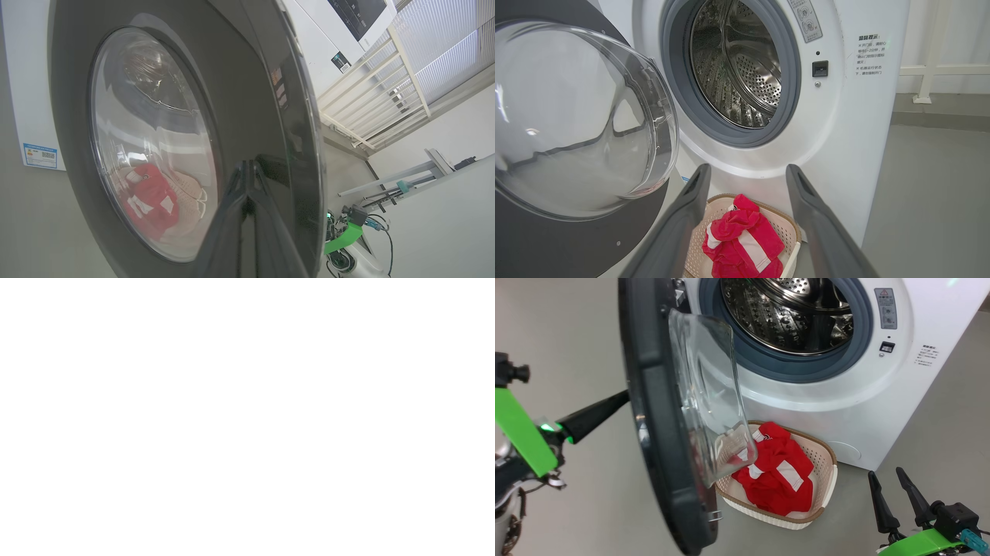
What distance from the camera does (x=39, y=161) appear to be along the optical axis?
39.8cm
